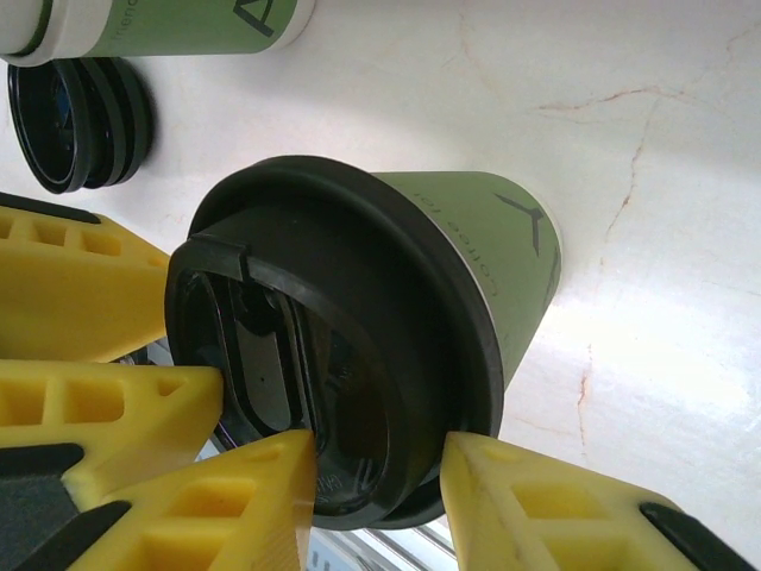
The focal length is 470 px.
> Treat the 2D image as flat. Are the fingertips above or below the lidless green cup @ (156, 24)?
Below.
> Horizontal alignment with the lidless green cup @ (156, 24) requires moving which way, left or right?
Left.
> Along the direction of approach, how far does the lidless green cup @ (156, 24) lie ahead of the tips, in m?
About 0.104 meters.
